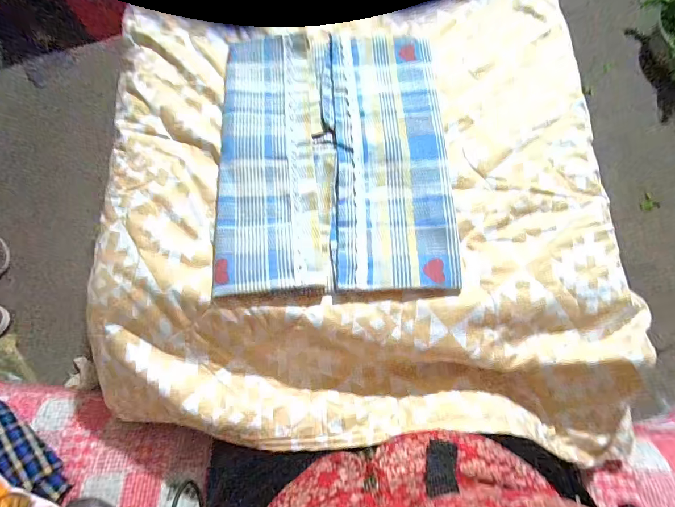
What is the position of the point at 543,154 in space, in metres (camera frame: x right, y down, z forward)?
(0.254, -0.122, 0.454)

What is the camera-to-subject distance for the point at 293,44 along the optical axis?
1.641 ft

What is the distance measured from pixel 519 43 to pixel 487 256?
1.072 feet

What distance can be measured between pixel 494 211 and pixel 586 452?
1.018 feet

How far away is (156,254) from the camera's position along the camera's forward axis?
16.32 inches

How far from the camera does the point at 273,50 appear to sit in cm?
50.1

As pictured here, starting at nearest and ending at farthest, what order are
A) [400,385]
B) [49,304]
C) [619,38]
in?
1. [400,385]
2. [49,304]
3. [619,38]

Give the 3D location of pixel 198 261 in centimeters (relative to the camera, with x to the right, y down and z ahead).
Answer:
(-15.8, 0.9, 41.9)

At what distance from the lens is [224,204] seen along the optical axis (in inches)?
17.15

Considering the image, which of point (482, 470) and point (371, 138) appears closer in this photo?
point (482, 470)

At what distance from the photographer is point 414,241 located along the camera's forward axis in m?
0.417

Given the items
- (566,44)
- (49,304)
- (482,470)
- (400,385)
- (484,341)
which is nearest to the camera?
(482,470)

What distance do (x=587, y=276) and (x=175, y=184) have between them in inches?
19.27

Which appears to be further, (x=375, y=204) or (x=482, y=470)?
(x=375, y=204)

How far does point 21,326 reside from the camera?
0.911 meters

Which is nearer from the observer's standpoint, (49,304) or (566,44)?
(566,44)

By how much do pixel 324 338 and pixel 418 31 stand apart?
0.443 meters

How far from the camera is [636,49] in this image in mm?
1145

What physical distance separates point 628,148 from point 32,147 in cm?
205.4

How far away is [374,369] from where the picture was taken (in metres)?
0.450

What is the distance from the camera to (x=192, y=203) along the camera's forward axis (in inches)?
17.44

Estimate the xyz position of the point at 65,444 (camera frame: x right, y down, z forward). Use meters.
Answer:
(-0.346, 0.243, 0.468)

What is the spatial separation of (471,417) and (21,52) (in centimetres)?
164.1
